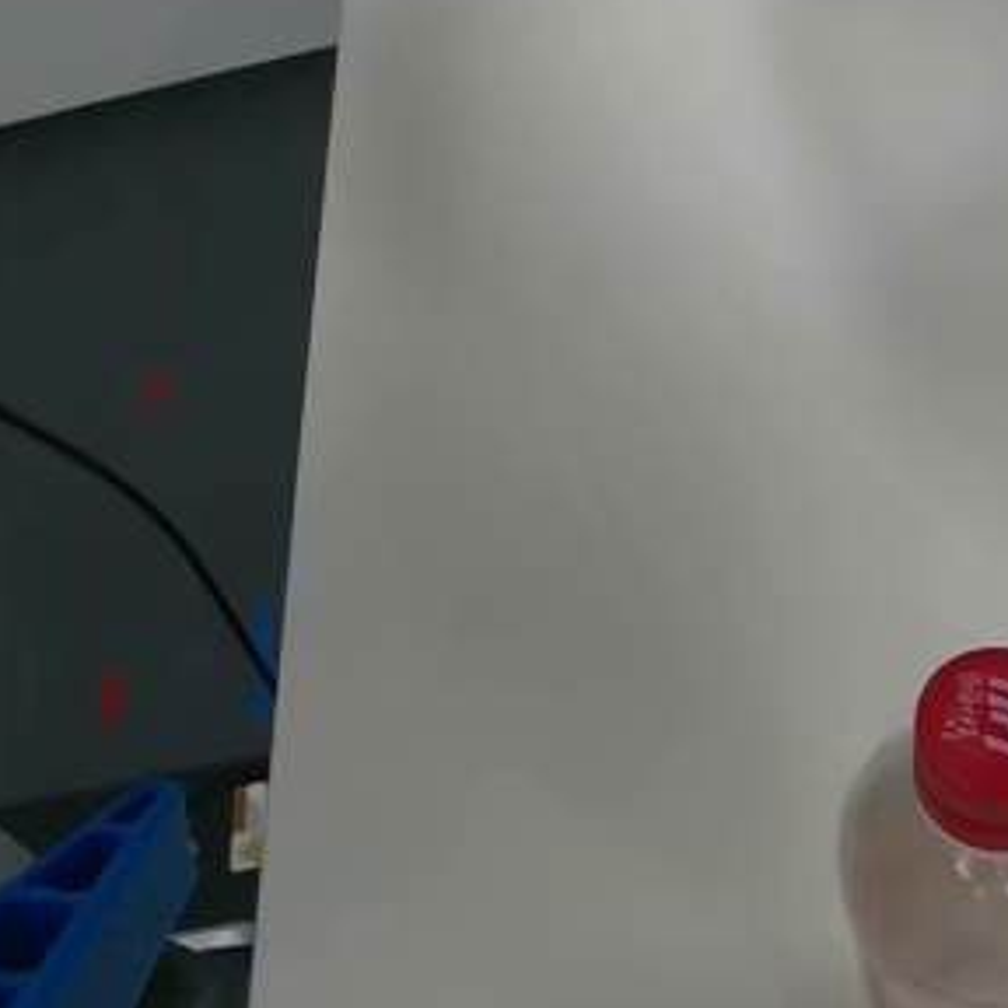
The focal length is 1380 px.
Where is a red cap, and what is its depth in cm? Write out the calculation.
Position in the image: (988, 743)
Edge pixels: (999, 649), (999, 848)
Size in the image = 848 - 649 = 199 px
Real size ~ 3.5 cm
Distance = focal length * real size / size in the image = 1380 * 3.5 / 199 = 24.3 cm
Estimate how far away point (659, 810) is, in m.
0.462
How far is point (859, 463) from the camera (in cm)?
54.7
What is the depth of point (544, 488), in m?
0.554
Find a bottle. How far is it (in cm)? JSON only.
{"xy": [999, 915], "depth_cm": 25.9}
